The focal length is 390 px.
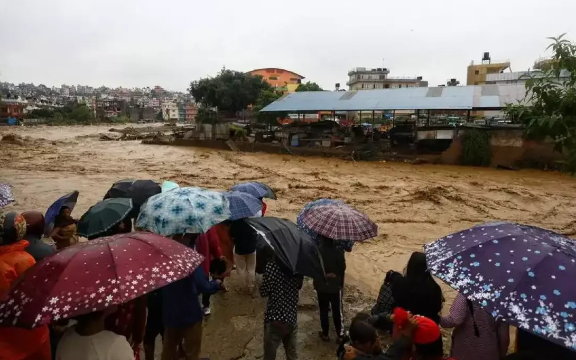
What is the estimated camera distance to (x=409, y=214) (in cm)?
961

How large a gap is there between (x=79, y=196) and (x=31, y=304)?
11.0 meters

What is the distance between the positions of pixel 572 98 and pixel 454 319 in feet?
5.53

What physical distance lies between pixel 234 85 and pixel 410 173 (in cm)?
2682

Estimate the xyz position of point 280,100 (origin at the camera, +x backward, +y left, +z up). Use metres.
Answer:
(-23.23, 0.42, 4.72)

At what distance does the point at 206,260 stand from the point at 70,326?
172 centimetres

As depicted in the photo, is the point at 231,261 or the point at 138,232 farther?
the point at 231,261

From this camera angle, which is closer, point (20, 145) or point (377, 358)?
point (377, 358)

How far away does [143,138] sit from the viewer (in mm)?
31071

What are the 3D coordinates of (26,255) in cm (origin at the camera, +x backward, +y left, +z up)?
(-271, 179, -52)

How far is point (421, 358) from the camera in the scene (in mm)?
2254

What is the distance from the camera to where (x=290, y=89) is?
67317 millimetres

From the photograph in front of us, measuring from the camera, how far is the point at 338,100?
2169 centimetres

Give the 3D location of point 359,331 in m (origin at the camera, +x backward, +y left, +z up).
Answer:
(-2.24, -0.41, -0.87)

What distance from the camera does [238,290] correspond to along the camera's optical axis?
4.95 metres

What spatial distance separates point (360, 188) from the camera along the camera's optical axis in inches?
502

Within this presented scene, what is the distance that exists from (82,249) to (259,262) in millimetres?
3033

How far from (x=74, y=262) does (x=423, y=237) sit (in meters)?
7.16

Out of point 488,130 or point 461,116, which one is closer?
point 488,130

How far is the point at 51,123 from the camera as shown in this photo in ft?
198

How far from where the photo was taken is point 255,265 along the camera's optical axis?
496 centimetres

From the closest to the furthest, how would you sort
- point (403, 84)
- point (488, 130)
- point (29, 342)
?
point (29, 342), point (488, 130), point (403, 84)

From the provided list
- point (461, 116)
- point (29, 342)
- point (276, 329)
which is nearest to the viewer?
point (29, 342)
